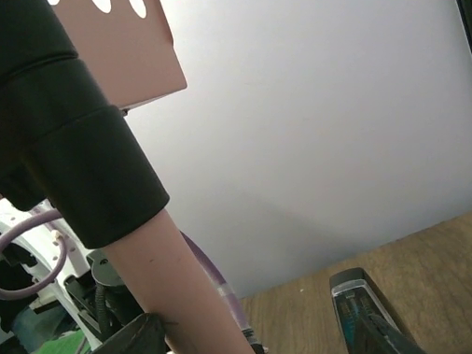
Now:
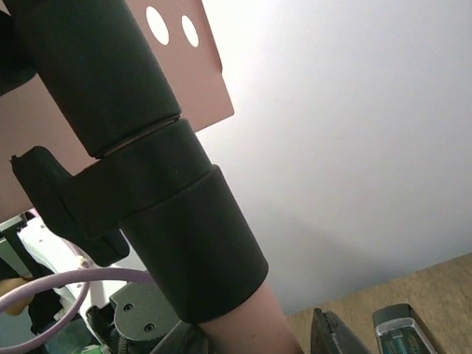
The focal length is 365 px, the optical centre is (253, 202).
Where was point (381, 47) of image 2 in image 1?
[345, 29]
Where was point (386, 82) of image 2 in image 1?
[350, 64]
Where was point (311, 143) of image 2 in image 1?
[279, 124]
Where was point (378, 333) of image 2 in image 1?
[333, 294]
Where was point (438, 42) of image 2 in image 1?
[398, 25]
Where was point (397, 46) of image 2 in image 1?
[360, 28]
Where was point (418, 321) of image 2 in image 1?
[370, 283]
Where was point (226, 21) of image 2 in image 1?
[192, 2]
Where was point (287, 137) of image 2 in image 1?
[256, 119]
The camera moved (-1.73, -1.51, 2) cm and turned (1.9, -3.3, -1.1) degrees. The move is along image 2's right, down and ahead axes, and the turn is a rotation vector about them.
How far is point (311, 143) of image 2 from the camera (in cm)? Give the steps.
In image 1: (279, 124)
Lens distortion: small
Corrected for the turn = (279, 124) rotated by (-1.9, 3.3, 1.1) degrees = (301, 137)
Parallax in x = 301 - 311 = -10 px
Pixels from centre = 301 - 253 = 48 px
Depth = (focal length × move right - pixels from centre × move ahead) / parallax = (365 × (-1.73) - 48 × 2) / (-10) = (-631.45 - 96) / (-10) = -727.45 / (-10) = 72.7 cm
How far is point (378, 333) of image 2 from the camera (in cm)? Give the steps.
In image 1: (333, 294)
Lens distortion: small
Corrected for the turn = (333, 294) rotated by (-1.9, 3.3, 1.1) degrees = (354, 310)
Parallax in x = 354 - 378 = -24 px
Pixels from centre = 354 - 253 = 101 px
Depth = (focal length × move right - pixels from centre × move ahead) / parallax = (365 × (-1.73) - 101 × 2) / (-24) = (-631.45 - 202) / (-24) = -833.45 / (-24) = 34.7 cm
